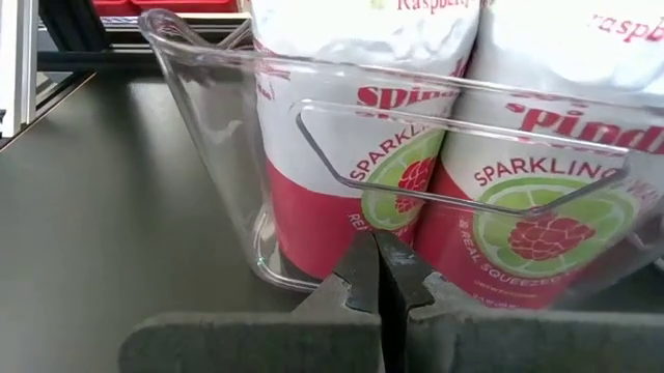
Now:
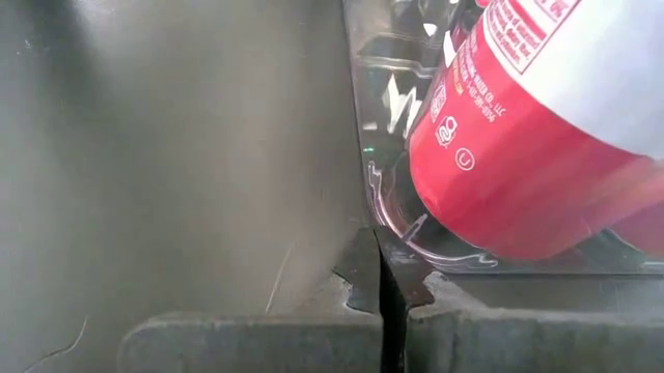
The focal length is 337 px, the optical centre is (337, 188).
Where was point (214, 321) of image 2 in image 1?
on the gripper
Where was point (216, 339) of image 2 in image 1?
on the gripper
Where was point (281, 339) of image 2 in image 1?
on the gripper
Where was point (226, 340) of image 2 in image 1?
on the gripper
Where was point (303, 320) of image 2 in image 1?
on the gripper
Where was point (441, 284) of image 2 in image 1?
on the gripper
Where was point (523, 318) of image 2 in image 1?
on the gripper
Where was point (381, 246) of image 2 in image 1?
on the gripper
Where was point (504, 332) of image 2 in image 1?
on the gripper
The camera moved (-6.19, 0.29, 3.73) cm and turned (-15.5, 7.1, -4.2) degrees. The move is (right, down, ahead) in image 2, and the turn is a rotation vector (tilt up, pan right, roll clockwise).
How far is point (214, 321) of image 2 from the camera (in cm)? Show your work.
In image 1: it moves with the camera, so can't triangulate
Depth ≈ 3.5 cm
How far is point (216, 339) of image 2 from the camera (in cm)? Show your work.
In image 1: it moves with the camera, so can't triangulate
Depth ≈ 3.5 cm
